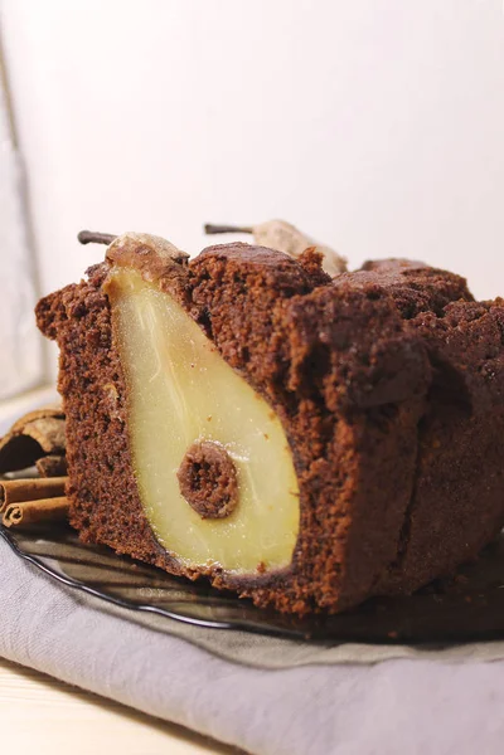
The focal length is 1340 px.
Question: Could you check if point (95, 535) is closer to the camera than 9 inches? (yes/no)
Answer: No

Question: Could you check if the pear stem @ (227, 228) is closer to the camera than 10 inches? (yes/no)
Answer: No

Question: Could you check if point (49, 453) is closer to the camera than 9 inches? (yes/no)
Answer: No

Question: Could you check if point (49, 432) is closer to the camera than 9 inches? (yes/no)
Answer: No

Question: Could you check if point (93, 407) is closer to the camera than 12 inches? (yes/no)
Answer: No

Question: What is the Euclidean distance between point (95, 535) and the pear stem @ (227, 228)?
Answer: 13.7 centimeters

